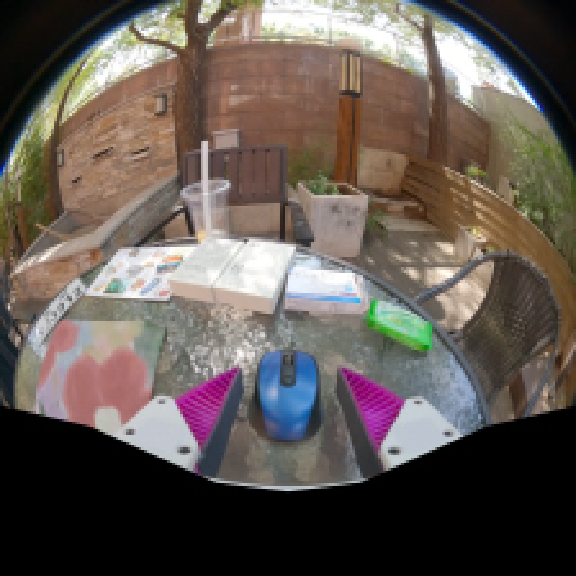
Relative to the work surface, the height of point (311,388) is 4 centimetres.
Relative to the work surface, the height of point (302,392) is 4 centimetres.
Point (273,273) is 2 centimetres above the work surface.
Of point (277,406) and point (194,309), point (277,406) is higher.
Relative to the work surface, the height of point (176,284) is 2 centimetres.
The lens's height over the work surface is 20 centimetres.
